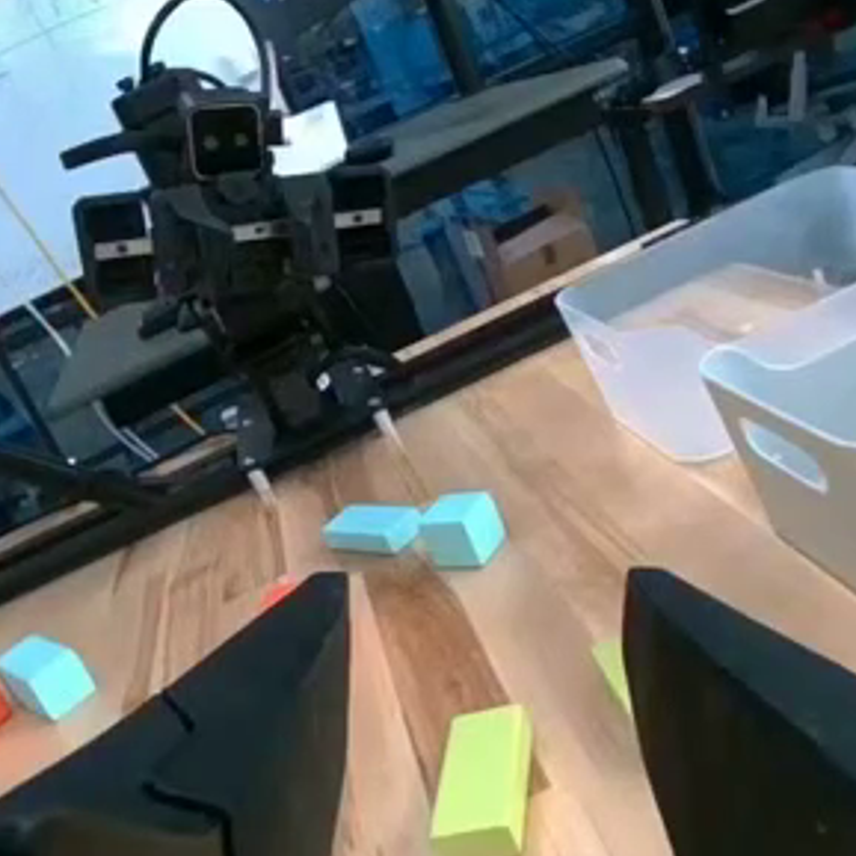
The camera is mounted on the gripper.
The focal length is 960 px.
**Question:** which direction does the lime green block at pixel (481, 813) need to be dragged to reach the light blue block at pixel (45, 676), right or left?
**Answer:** left

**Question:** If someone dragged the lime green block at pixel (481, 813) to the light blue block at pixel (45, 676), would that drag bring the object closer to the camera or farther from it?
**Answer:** farther

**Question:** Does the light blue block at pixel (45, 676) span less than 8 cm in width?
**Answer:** Yes

